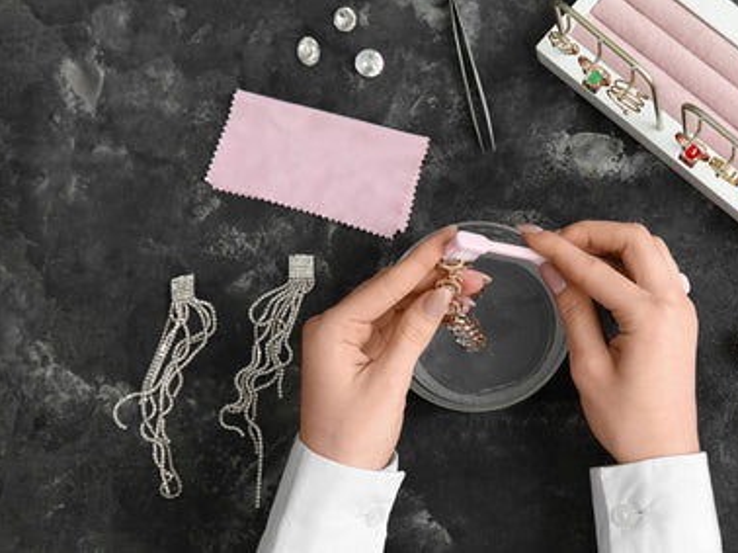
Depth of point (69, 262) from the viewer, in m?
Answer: Around 0.856m.
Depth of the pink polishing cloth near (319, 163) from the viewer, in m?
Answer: Around 0.858m.
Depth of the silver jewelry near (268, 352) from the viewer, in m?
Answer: Around 0.839m.
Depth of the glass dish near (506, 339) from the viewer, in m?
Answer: Around 0.821m.
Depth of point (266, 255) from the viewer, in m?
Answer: Around 0.848m.
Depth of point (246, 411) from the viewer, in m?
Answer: Around 0.834m.
